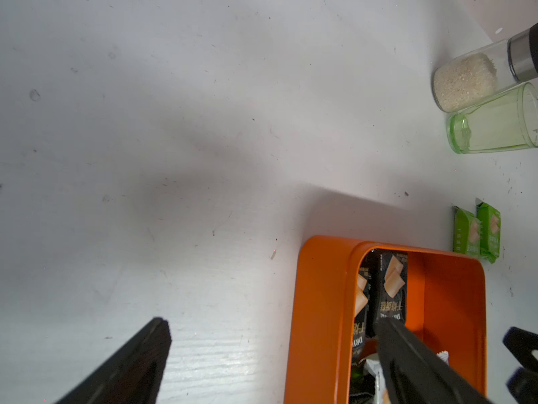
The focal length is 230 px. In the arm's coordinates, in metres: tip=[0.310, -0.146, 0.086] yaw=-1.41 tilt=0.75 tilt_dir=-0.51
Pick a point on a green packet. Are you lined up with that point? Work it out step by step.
Green packet: at (488, 213)
Where the gripper would land if it went straight down: (222, 283)
Error right in the picture ≈ 0.402 m
Error up in the picture ≈ 0.047 m
Picture right, in the arm's axes = (cos(yaw), sin(yaw)) = (cos(-1.41), sin(-1.41)) = (0.160, -0.987)
Picture up, in the arm's axes = (-sin(yaw), cos(yaw)) = (0.987, 0.160)
Move = error right * picture right + error up * picture up = 0.402 * (0.160, -0.987) + 0.047 * (0.987, 0.160) = (0.111, -0.389) m
New position = tip + move = (0.310, -0.146) + (0.111, -0.389) = (0.421, -0.535) m
Distance to move = sqrt(0.111^2 + (-0.389)^2) = 0.405 m
Lined up (within 0.02 m)? 0.405 >= 0.02, so no
